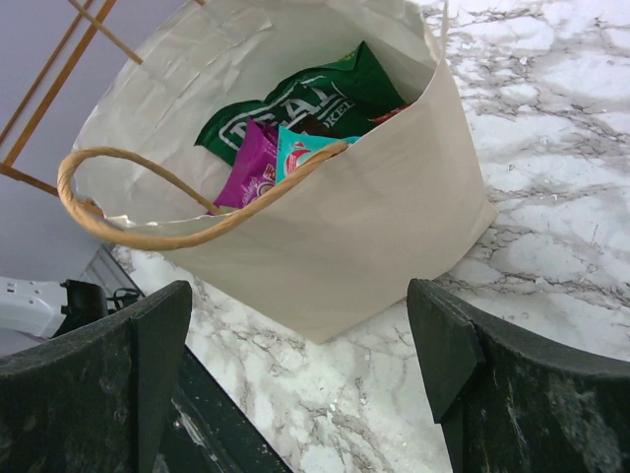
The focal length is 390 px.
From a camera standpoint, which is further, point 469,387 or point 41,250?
point 41,250

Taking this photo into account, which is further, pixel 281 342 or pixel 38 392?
pixel 281 342

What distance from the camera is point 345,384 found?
0.434 metres

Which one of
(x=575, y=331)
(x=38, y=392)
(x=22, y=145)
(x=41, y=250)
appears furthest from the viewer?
(x=41, y=250)

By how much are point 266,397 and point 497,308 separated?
29.1cm

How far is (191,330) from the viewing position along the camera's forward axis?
0.596m

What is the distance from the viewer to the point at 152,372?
110 millimetres

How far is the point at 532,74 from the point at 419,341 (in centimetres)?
45.8

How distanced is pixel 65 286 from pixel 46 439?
1.900ft

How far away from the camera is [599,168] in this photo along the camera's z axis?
381mm

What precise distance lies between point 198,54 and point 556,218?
15.08 inches

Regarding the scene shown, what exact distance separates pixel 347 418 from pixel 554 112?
406 mm

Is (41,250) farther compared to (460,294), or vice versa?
(41,250)

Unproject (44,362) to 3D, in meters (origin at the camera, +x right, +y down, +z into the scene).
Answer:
(-0.052, 0.024, 0.073)

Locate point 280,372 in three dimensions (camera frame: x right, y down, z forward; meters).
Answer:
(-0.046, 0.168, 0.485)

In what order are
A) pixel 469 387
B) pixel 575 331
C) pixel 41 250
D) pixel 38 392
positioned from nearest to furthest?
pixel 38 392, pixel 469 387, pixel 575 331, pixel 41 250

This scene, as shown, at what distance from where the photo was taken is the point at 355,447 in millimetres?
401

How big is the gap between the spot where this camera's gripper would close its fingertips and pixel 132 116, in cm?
30.6

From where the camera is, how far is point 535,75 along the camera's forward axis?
18.01 inches

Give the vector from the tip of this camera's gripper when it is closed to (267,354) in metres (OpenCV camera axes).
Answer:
(-0.058, 0.133, 0.356)

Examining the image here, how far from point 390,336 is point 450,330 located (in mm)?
338

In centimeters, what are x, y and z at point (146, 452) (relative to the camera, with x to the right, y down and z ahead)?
(-4.7, 5.9, 10.6)

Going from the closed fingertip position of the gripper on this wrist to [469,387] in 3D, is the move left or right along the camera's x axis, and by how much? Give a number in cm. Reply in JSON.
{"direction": "right", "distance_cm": 4.4}

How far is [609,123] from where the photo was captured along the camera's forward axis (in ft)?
1.287

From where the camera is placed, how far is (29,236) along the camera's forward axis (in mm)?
743

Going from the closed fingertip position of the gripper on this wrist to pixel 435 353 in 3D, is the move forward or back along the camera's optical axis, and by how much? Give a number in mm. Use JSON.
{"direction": "back", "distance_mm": 33}

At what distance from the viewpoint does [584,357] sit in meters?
0.072
